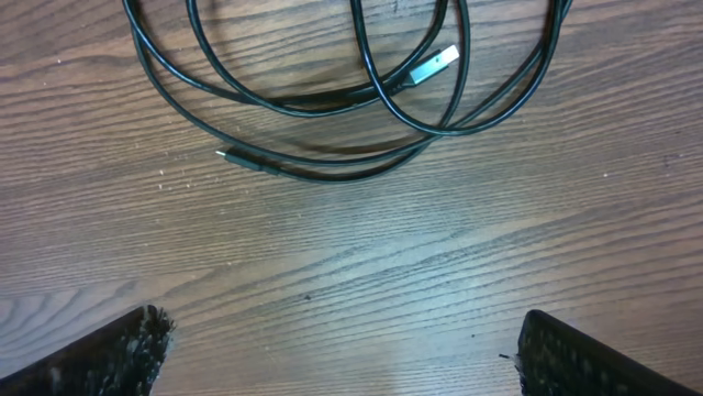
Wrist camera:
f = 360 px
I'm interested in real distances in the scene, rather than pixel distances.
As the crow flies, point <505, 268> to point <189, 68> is 24.7 cm.
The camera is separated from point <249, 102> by 22.0 cm.
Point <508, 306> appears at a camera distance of 26.3 cm.
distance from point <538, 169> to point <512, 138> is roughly 2.8 cm
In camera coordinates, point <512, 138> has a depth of 21.7 cm.
